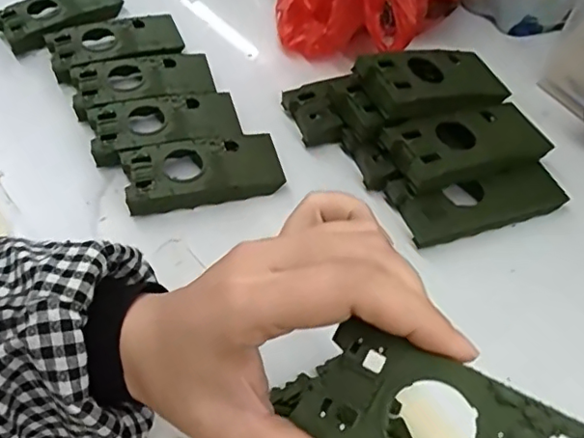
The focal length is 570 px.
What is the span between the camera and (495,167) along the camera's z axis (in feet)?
1.253

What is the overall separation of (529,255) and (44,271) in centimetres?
28.9

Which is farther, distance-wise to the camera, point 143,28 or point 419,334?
point 143,28

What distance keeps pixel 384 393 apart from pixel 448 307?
17.7 cm

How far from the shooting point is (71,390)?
21.6cm

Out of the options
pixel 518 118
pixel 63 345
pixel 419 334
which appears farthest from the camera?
pixel 518 118

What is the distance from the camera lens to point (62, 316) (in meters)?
0.218

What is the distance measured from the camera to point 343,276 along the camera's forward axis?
18.8 cm

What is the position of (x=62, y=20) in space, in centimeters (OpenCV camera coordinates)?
(-18.9, -16.4, 45.0)

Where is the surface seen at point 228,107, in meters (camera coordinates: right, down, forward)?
(-0.047, -0.081, 0.413)

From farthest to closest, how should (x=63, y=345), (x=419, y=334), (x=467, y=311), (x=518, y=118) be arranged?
1. (x=518, y=118)
2. (x=467, y=311)
3. (x=63, y=345)
4. (x=419, y=334)

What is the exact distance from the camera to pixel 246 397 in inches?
7.94

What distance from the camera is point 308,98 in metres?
0.413

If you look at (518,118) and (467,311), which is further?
(518,118)

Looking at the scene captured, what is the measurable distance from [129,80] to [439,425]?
0.334m

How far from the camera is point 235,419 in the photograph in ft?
0.659

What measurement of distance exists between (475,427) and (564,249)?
0.233 metres

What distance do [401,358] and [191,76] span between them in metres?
0.298

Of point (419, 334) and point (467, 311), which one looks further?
point (467, 311)

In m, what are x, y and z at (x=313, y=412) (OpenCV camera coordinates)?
(0.007, 0.067, 0.198)

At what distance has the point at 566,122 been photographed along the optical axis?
0.441 m

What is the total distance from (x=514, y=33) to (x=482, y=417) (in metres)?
0.395

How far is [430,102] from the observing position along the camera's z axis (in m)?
0.372
